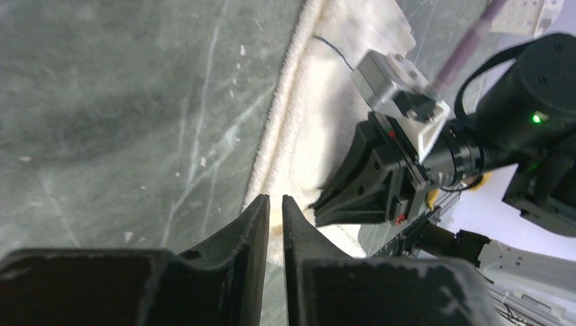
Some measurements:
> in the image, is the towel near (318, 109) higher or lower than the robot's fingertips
Higher.
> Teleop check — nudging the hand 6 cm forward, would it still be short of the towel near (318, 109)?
Yes.
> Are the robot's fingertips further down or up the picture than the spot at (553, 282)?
Up.
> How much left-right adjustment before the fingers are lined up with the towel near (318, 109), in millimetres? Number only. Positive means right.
33
